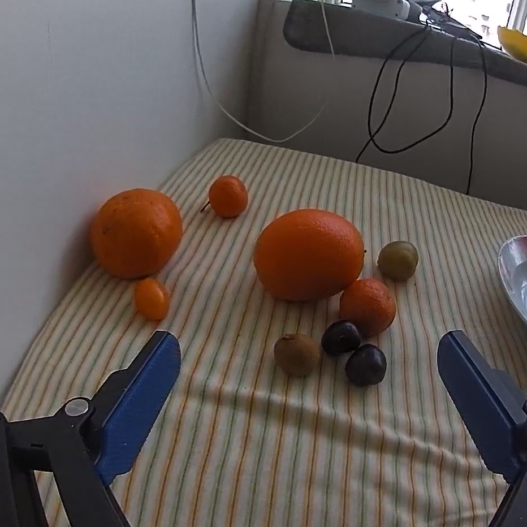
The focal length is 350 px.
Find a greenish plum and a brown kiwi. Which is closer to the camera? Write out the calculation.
Greenish plum: at (397, 260), depth ~ 27.2 cm
Brown kiwi: at (297, 354), depth ~ 18.9 cm
Depths: 18.9 < 27.2
Answer: brown kiwi
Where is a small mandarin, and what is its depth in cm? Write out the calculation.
Position in the image: (228, 196)
Opposite edges: (228, 175), (228, 219)
Size in the image = 219 - 175 = 44 px
Real size ~ 3.9 cm
Depth = focal length * real size / size in the image = 350 * 3.9 / 44 = 31.0 cm
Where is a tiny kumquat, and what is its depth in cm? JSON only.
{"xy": [152, 299], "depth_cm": 20.4}
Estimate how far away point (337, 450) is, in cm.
16.0
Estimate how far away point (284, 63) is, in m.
0.500
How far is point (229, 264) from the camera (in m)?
0.263
